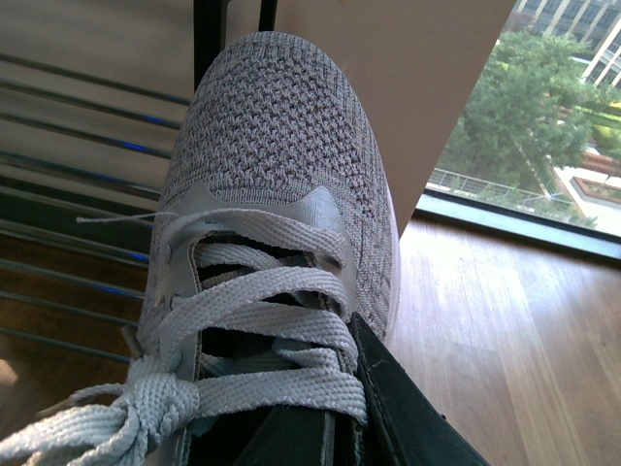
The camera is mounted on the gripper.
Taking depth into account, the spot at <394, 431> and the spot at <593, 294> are 1107 millimetres apart.
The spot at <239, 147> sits 118 millimetres from the camera.
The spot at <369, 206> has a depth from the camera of 127 millimetres.
